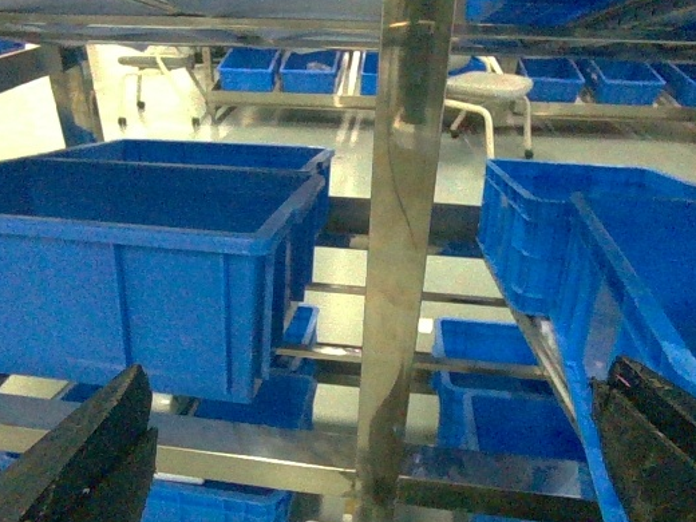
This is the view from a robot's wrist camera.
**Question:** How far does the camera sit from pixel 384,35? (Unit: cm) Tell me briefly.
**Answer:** Around 29.1 cm.

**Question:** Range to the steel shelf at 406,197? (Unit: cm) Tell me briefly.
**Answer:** I'd say 33.2 cm.

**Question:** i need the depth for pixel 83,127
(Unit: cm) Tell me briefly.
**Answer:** About 113.4 cm from the camera.

